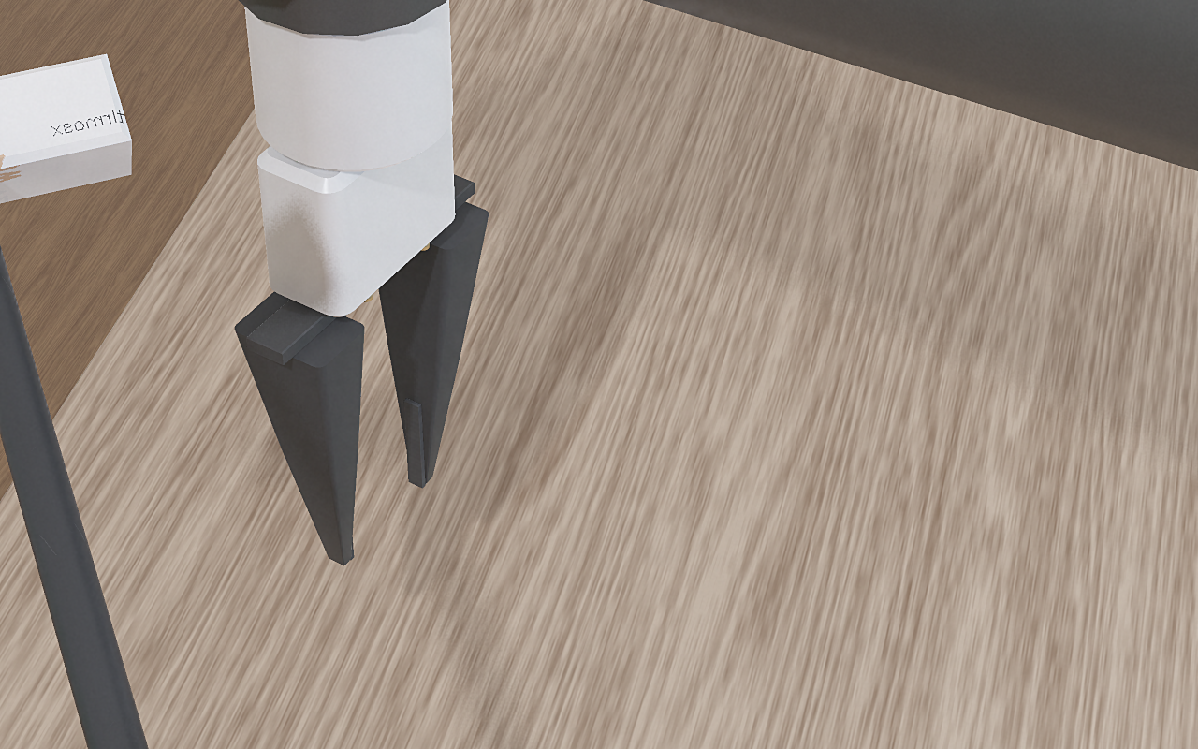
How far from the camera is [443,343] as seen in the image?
0.94 m

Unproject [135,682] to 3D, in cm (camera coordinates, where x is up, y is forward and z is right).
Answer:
(-12.8, 105.1, -19.2)

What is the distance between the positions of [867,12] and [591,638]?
0.55 m

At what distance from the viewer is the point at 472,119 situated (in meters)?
1.39

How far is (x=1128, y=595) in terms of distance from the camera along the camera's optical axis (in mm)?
1075

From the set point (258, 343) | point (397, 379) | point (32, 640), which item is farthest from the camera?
point (32, 640)

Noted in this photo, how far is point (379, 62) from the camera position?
802 mm

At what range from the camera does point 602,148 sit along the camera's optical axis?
1362 millimetres

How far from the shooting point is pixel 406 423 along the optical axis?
97.4 cm

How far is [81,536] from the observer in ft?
1.83

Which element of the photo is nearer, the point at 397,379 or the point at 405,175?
the point at 405,175

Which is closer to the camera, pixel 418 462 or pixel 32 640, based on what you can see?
pixel 418 462

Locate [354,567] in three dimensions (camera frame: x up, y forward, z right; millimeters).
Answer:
(-84, 1103, -107)

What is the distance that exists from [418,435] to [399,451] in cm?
19.3

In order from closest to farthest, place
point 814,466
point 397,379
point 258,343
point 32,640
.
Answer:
point 258,343
point 397,379
point 32,640
point 814,466

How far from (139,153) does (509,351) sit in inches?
61.95

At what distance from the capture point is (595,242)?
50.89 inches

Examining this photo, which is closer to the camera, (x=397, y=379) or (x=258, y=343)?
(x=258, y=343)

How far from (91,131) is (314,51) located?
0.17m

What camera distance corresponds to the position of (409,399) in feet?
3.17

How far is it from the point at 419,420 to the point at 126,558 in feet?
0.69

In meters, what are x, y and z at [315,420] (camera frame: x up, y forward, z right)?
(-0.016, 0.884, -0.099)

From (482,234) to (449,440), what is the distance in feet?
0.86
